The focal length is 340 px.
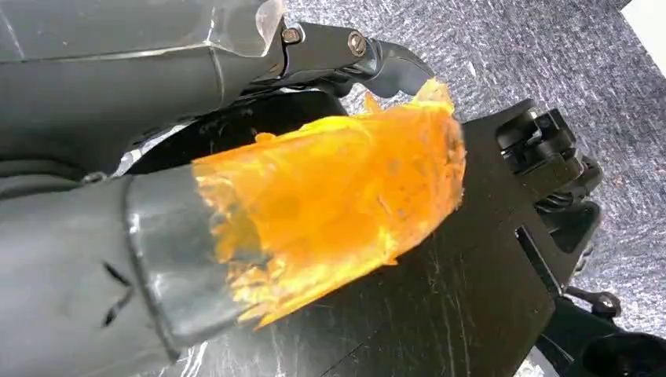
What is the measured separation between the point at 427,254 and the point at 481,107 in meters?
0.430

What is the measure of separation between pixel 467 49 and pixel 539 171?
0.388 meters

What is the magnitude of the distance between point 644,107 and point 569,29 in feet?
0.429

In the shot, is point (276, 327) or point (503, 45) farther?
point (503, 45)

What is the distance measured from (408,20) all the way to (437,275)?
490mm

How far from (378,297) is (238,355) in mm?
40

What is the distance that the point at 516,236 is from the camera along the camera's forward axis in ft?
0.429

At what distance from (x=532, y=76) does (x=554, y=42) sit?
4.6cm

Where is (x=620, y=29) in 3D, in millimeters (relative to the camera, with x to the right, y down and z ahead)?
(338, -194, 400)

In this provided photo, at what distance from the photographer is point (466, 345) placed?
0.103m

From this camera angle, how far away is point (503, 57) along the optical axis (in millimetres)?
455

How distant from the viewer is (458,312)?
0.105 m

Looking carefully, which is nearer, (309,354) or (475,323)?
(309,354)

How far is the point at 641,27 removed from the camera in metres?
0.388

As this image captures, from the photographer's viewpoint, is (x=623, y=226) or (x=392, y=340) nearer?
(x=392, y=340)

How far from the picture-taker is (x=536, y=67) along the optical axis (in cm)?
44.1

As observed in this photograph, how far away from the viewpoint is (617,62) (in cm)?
40.5

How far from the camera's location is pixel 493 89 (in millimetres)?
466

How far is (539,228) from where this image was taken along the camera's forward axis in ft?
0.453

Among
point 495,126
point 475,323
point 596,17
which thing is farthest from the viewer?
point 596,17

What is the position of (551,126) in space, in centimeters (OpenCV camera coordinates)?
(10.9, -3.3, 17.1)

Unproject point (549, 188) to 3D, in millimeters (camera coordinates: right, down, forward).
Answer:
(92, -1, 147)

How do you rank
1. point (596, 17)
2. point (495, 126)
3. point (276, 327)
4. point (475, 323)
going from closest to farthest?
point (276, 327), point (475, 323), point (495, 126), point (596, 17)
